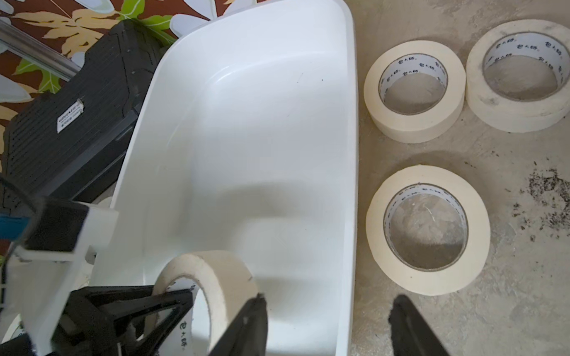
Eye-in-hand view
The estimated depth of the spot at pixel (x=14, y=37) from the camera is seventy-one centimetres.
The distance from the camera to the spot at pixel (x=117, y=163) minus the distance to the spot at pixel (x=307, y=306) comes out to twenty centimetres.
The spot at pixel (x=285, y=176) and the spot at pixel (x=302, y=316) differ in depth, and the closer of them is the spot at pixel (x=302, y=316).
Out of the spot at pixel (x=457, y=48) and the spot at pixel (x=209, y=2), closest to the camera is the spot at pixel (x=457, y=48).
